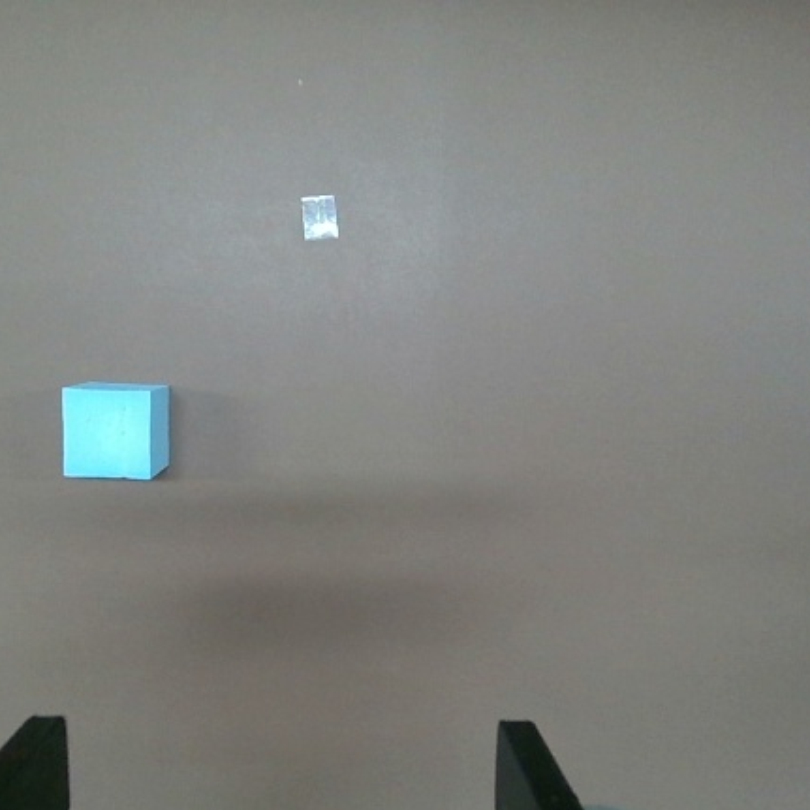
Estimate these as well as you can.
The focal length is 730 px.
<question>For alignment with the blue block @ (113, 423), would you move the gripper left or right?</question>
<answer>left</answer>
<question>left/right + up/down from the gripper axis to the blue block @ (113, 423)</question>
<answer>14 centimeters to the left, 6 centimeters up</answer>
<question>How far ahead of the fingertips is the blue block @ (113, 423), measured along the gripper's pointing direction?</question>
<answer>34 centimeters</answer>
